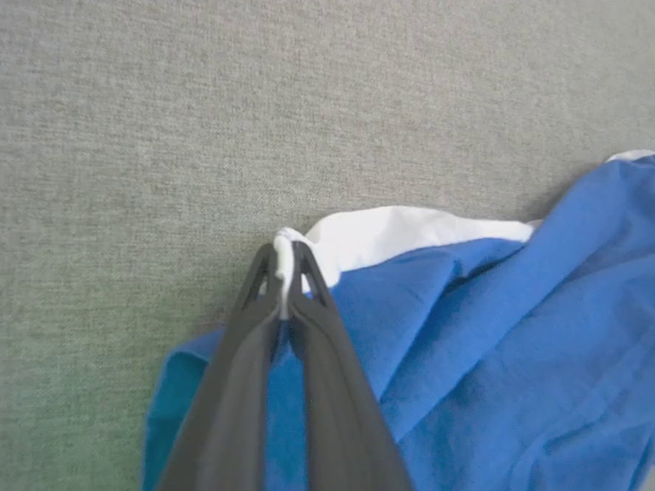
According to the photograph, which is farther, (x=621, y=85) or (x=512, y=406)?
(x=621, y=85)

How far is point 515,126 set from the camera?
0.180 m

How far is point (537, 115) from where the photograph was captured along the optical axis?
0.619ft

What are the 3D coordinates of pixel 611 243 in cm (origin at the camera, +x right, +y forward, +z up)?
(13.2, 18.3, 0.1)

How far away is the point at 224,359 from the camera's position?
6.6cm

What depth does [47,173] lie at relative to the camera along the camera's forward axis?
9.0 cm

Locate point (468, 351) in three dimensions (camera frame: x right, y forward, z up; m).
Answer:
(0.047, 0.129, -0.035)

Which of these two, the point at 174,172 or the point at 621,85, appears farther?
the point at 621,85

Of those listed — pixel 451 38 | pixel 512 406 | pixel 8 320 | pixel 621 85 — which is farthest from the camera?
pixel 621 85

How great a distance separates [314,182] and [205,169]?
0.129 ft

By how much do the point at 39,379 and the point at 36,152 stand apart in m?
0.065

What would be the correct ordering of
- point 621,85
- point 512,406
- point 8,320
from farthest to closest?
point 621,85, point 512,406, point 8,320

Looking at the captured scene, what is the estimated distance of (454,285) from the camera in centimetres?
13.6

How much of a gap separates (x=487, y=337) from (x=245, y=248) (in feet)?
0.291

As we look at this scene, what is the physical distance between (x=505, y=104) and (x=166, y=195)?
0.161m

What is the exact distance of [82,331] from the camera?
0.094 metres

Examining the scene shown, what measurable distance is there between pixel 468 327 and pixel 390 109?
0.287ft

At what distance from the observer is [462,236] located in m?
0.140

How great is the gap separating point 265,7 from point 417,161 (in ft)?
0.274

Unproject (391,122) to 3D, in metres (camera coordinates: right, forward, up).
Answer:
(0.025, 0.146, 0.050)

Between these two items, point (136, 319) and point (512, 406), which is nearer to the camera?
point (136, 319)

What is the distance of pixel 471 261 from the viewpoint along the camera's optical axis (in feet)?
0.443

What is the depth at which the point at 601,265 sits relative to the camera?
0.572ft
